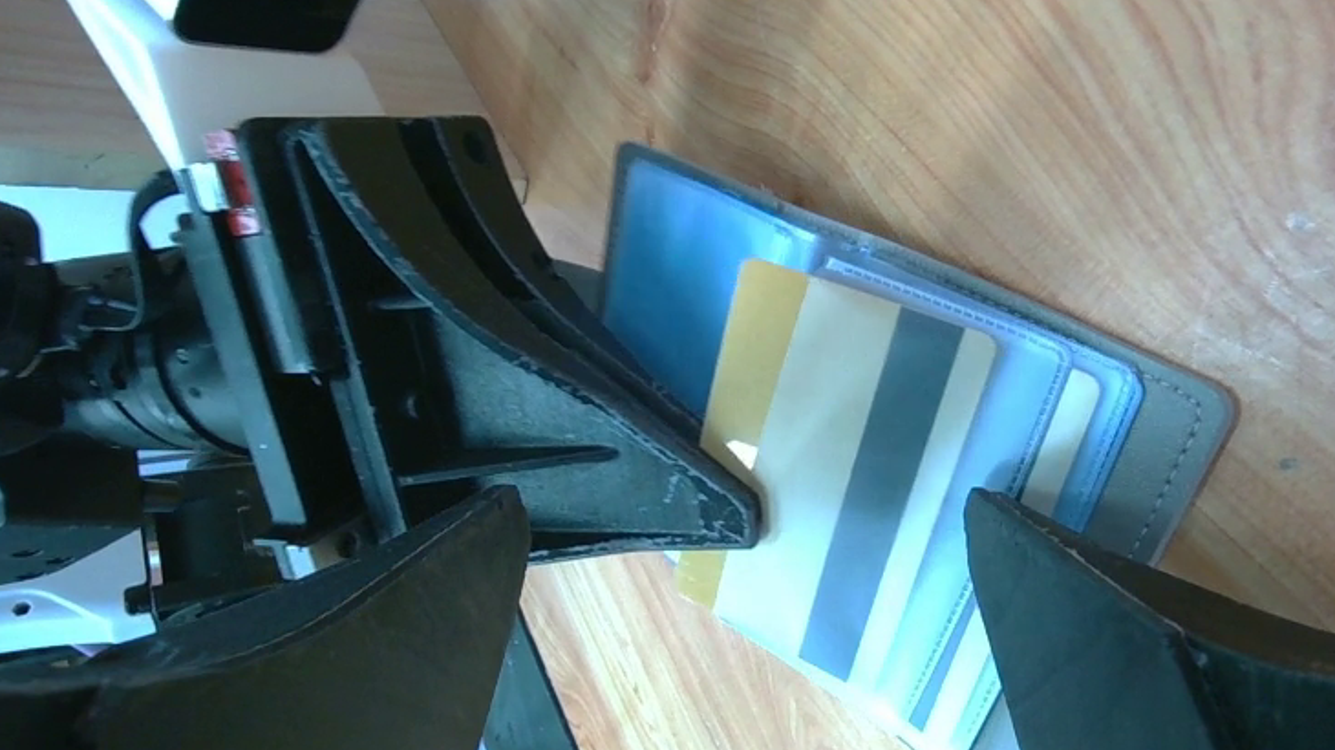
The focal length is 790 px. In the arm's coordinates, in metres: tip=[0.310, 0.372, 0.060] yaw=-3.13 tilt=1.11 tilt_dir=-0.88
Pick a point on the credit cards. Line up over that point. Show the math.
Credit cards: at (851, 472)
Where the gripper would land: (832, 486)
Gap right in the image ≈ 0.004 m
Gap up in the image ≈ 0.004 m
Image right, in the arm's axes = (cos(yaw), sin(yaw)) = (cos(-3.13), sin(-3.13)) = (-1.000, -0.012)
Image up, in the arm's axes = (-sin(yaw), cos(yaw)) = (0.012, -1.000)
Move = gap right · image right + gap up · image up = 0.004 · (-1.000, -0.012) + 0.004 · (0.012, -1.000) = (-0.004, -0.004) m
Goal = tip + move = (0.310, 0.372) + (-0.004, -0.004) = (0.306, 0.368) m
Length of the move = √((-0.004)² + (-0.004)²) = 0.006 m
Already lined up (within 0.02 m)? 0.006 < 0.02, so yes
